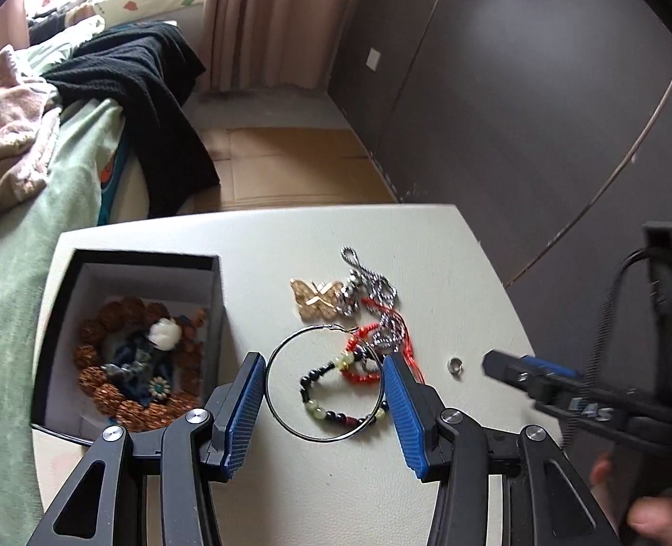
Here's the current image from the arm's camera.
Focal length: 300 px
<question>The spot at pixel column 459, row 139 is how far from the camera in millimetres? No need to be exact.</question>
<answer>700</answer>
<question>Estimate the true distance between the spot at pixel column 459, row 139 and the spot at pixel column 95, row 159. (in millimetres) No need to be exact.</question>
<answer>816</answer>
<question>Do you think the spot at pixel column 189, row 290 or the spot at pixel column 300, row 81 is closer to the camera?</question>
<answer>spot at pixel column 189, row 290</answer>
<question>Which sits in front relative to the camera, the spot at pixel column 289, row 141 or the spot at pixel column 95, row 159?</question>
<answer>spot at pixel column 95, row 159</answer>
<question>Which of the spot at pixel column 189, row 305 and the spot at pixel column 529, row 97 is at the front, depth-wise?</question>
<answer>spot at pixel column 189, row 305</answer>
